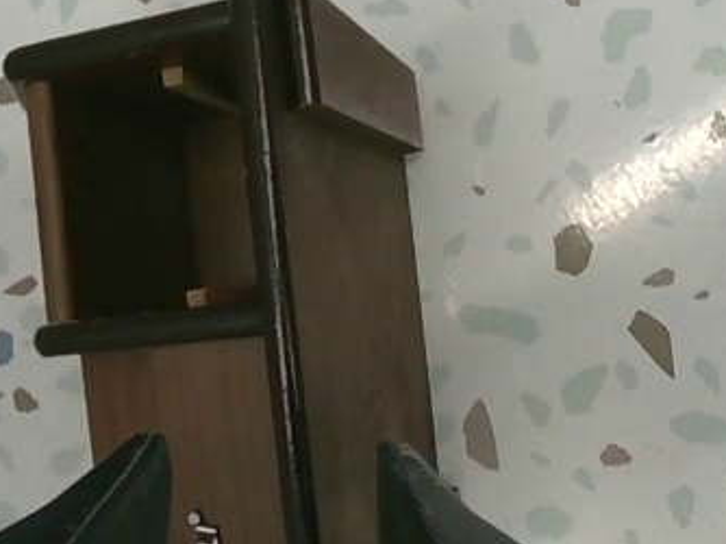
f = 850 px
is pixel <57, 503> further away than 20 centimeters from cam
no

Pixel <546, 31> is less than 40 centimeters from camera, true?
yes

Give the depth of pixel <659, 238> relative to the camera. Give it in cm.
Pixel <659, 238> sits about 32.0 centimeters away.

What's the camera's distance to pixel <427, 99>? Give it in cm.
The camera is 33.8 centimeters from pixel <427, 99>.

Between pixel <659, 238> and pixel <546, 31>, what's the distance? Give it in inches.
Around 3.5 inches, point to point.

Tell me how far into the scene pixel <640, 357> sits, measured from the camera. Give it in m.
Approximately 0.321 meters.

